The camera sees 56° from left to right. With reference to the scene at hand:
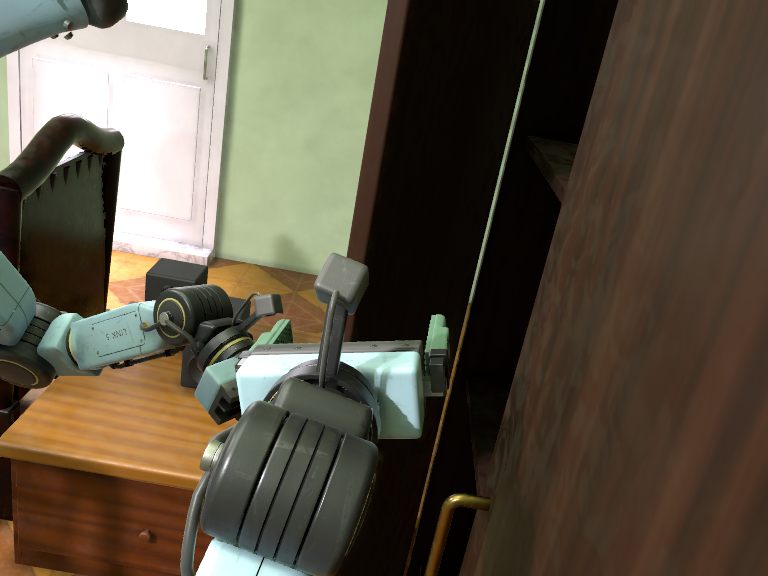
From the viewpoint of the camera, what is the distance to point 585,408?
409 millimetres

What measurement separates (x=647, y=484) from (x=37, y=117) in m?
3.937

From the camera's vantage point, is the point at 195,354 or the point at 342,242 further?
the point at 342,242

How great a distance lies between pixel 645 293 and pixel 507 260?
75.2cm

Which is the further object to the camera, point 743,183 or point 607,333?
point 607,333

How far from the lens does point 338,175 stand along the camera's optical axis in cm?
372.3

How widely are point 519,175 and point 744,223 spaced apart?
0.797m

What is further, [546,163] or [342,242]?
[342,242]

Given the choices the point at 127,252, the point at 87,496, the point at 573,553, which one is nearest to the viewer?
the point at 573,553

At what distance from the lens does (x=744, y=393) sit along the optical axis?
24.6 centimetres

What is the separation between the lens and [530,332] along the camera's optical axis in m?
0.604

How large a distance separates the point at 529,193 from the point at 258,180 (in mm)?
2868

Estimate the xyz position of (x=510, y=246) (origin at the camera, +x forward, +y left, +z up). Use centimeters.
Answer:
(109.0, -19.3, 6.3)

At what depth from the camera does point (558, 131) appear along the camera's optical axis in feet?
3.350

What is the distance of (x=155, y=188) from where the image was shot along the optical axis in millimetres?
3747

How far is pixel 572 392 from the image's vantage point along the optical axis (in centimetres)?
43.9

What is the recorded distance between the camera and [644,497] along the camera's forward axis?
0.310m

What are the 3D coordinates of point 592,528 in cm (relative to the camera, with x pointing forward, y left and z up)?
(36.5, -10.6, -12.3)

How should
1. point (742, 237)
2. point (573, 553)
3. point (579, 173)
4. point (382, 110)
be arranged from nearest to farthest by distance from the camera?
point (742, 237), point (573, 553), point (579, 173), point (382, 110)

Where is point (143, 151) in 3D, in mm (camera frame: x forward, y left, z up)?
(3675, 1236, 702)

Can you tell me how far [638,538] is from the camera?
0.309 meters

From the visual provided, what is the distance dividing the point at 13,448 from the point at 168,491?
36.7cm

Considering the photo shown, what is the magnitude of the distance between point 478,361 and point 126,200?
3076 mm
